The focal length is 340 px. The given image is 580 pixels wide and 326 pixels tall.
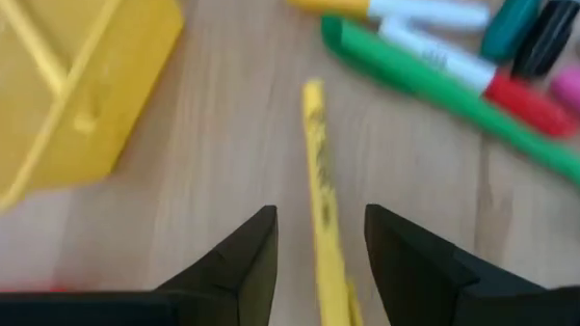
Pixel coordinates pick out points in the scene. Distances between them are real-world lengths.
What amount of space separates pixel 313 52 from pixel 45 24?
14.3 centimetres

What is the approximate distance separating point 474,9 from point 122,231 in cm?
18.6

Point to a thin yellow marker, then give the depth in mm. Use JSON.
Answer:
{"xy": [316, 165], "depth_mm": 144}

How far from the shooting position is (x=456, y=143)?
0.142 meters

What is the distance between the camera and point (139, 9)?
0.409 ft

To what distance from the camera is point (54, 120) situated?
0.360 feet

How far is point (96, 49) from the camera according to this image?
0.112 metres

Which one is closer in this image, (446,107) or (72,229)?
(446,107)

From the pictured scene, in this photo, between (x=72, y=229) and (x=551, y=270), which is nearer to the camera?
(x=551, y=270)

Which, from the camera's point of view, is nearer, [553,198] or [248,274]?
[248,274]

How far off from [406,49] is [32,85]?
0.187 metres

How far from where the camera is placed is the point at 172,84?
0.166 meters

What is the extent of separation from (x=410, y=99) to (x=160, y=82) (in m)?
0.120

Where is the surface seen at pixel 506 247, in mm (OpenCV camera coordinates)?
(85, 33, 133)

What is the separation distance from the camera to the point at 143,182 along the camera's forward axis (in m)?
0.160

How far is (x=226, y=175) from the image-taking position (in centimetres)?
15.5

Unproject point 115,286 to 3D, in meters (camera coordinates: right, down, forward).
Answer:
(-0.080, 0.057, 0.154)

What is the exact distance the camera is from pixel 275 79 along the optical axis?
0.520 feet
